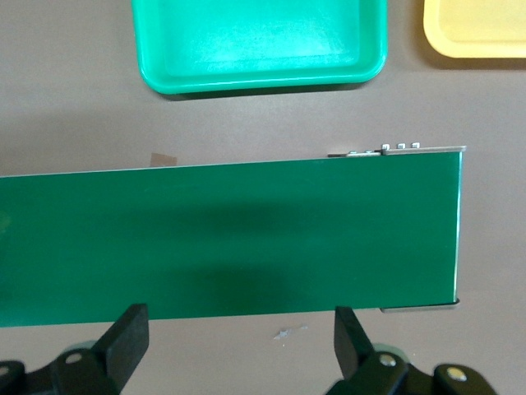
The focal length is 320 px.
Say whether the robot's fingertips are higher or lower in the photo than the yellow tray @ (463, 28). In the photo, the robot's fingertips appear lower than the yellow tray @ (463, 28).
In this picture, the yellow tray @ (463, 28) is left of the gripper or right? Looks like right.
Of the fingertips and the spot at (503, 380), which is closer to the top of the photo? The fingertips are nearer the top of the photo than the spot at (503, 380).
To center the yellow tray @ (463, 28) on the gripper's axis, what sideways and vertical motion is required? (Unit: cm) To center the yellow tray @ (463, 28) on the tool axis, the gripper moves 22.4 cm right and 22.0 cm up.
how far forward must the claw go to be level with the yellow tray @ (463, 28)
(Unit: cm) About 19.8 cm along the axis.
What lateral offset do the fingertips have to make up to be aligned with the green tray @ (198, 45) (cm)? 5.9 cm left to line up with the green tray @ (198, 45).
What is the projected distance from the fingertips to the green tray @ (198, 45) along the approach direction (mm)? That'd be 202 mm.
